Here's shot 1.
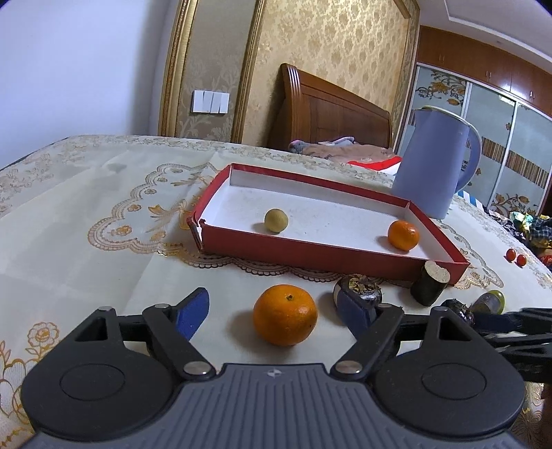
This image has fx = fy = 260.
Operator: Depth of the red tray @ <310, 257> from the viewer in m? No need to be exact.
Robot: 0.23 m.
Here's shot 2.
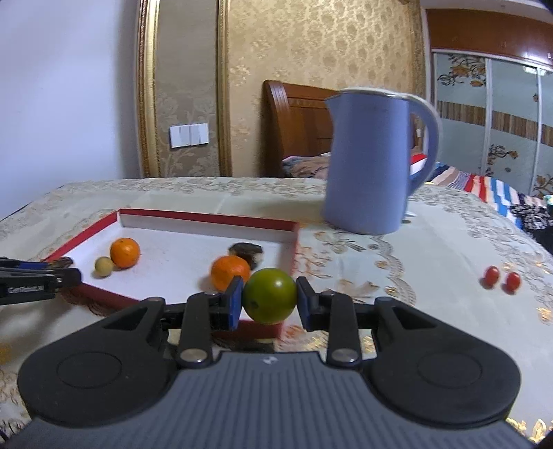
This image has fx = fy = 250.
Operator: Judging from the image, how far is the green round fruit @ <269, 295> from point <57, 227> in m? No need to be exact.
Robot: 0.53 m.
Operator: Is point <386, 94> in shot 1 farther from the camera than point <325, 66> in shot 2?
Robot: Yes.
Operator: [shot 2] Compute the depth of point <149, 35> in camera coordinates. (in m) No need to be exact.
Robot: 0.74 m.
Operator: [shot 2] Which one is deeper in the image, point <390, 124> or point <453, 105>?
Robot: Point <453, 105>.
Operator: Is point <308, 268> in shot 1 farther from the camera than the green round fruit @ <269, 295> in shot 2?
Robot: Yes.
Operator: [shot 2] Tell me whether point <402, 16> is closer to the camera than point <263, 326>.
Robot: No.
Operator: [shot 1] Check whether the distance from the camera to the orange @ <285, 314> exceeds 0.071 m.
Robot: Yes.
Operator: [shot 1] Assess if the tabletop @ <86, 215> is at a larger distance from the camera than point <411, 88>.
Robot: No.
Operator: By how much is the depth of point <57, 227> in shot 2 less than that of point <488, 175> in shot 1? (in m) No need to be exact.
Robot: 2.10 m.
